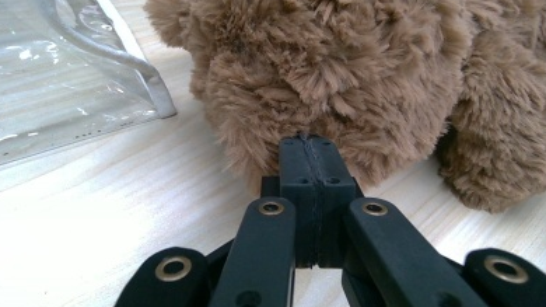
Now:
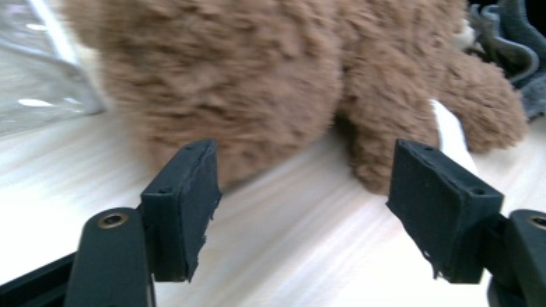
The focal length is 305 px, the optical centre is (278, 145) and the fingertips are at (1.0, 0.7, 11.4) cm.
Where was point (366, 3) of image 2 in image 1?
out of view
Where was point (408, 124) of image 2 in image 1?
[533, 132]
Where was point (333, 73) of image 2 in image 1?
[459, 74]
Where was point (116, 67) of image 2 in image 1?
[223, 68]
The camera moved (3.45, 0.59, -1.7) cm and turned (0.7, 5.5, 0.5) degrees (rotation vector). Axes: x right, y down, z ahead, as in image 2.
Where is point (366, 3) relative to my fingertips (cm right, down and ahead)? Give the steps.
Same point in image 1: out of view, so can't triangulate
Depth by eye ≈ 18.5 cm
Right of the camera = (x - centre x) × depth / focal length = (366 - 278) × 18.5 / 305 = 5.3 cm
Down from the camera = (y - centre y) × depth / focal length = (3 - 145) × 18.5 / 305 = -8.6 cm
From the fingertips = (right, down, depth) - fingertips = (5.3, -8.6, 18.5) - (1.0, 0.7, 11.4) = (4.3, -9.3, 7.1) cm
Is that point where the fingertips would close? no
